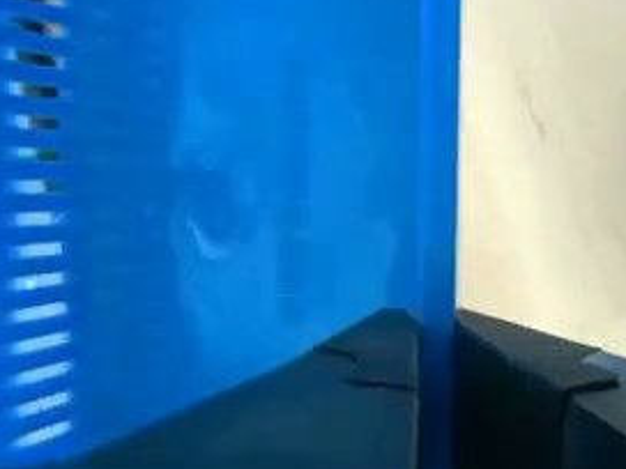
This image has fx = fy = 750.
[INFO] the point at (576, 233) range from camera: 305 millimeters
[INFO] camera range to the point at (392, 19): 166 millimeters
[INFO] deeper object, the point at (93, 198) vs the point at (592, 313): The point at (592, 313)
